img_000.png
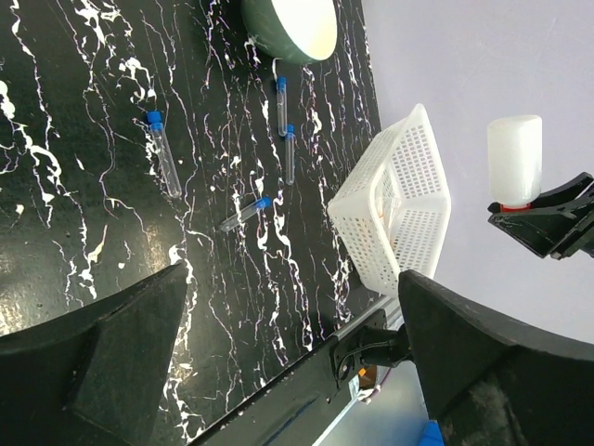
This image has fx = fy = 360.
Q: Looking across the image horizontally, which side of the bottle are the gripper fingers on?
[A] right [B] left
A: B
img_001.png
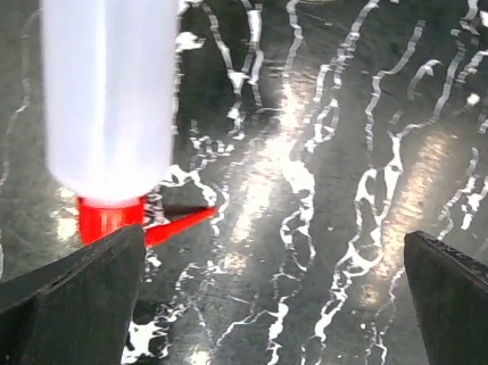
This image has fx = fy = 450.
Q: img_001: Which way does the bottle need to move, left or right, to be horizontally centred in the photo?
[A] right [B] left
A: A
